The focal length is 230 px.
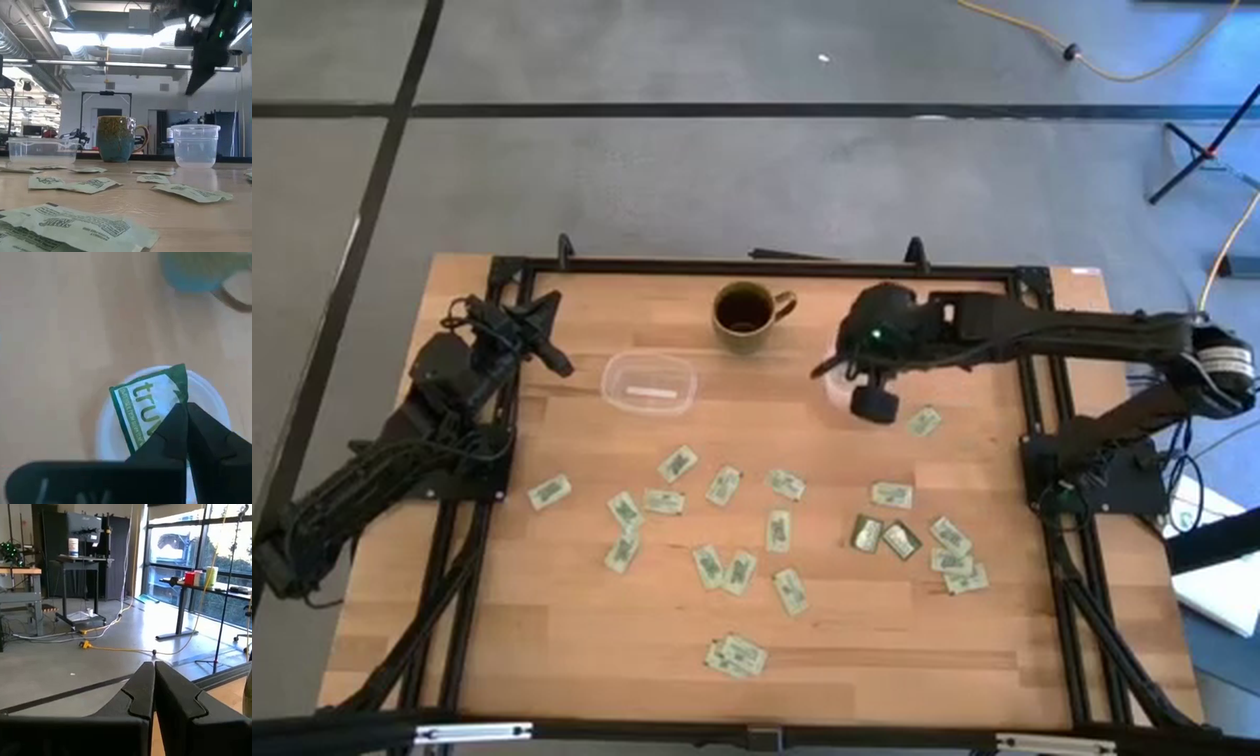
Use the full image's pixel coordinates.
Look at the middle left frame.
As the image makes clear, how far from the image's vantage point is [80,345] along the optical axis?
0.257 metres

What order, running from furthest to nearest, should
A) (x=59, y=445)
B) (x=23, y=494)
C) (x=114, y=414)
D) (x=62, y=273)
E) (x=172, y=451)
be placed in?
1. (x=62, y=273)
2. (x=59, y=445)
3. (x=114, y=414)
4. (x=172, y=451)
5. (x=23, y=494)

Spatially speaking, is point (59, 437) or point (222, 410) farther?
point (59, 437)

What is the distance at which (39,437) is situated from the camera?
0.791 ft

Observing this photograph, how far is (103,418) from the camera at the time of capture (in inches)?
6.55

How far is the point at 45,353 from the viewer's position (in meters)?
0.251

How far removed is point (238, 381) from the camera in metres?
0.275

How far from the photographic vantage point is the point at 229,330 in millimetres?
281

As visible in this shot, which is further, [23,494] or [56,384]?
[56,384]

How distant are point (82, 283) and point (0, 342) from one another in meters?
0.107

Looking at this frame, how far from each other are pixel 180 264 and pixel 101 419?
0.167 meters

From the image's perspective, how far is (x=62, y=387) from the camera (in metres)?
0.250

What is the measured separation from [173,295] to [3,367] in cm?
20.6

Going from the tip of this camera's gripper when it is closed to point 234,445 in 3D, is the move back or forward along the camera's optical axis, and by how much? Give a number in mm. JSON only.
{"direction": "back", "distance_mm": 45}

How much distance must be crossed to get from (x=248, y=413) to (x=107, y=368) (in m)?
0.185

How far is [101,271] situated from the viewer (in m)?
0.269

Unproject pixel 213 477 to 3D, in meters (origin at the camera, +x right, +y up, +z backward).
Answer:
(0.024, -0.027, -0.059)

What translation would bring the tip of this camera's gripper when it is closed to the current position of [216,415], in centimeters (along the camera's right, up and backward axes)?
(5.1, -1.4, -7.7)

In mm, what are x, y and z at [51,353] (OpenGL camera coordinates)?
(-77, 26, -252)

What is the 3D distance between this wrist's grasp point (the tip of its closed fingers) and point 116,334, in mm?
174

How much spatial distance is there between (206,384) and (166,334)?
0.109 m

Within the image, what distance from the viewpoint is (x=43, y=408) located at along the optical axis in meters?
0.245

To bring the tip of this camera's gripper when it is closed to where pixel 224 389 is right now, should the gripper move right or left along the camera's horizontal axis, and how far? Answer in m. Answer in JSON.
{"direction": "right", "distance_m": 0.098}

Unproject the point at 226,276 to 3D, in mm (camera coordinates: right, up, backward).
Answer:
(101, 102, -215)

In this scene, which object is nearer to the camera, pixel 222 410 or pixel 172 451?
pixel 172 451

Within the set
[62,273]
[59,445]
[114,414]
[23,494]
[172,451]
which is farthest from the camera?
[62,273]
